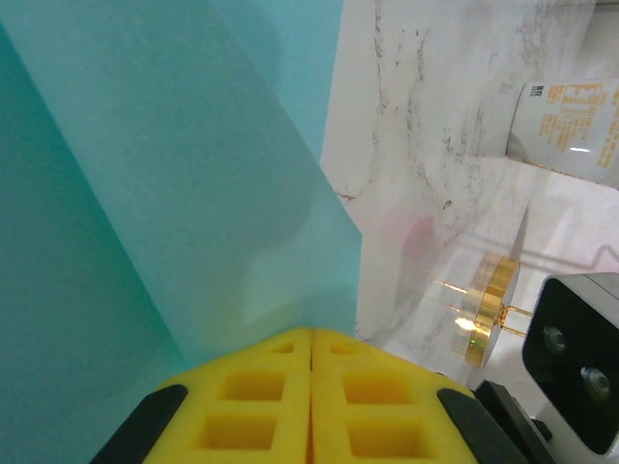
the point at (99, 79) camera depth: 5.1 centimetres.
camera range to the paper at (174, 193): 6.3 centimetres.
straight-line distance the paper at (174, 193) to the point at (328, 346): 4.3 centimetres.
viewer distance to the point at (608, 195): 55.3 centimetres.
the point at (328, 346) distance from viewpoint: 7.9 centimetres.
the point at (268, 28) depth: 7.8 centimetres.
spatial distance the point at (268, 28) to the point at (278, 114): 2.3 centimetres.
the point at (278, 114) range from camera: 6.9 centimetres.
